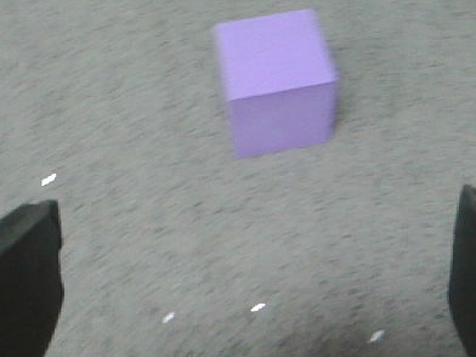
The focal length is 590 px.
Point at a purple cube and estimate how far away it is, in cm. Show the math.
Location: (278, 72)
Opposite edges: (268, 15), (290, 146)
Size in pixels = √((290 − 268)² + (146 − 15)²) = 133 px
True size ≈ 8.2 cm
Distance = focal length × true size ÷ size in pixels = 590 × 8.2 ÷ 133 = 36.4 cm
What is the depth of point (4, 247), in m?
0.084
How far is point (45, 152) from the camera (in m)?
0.383
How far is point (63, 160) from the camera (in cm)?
37.9
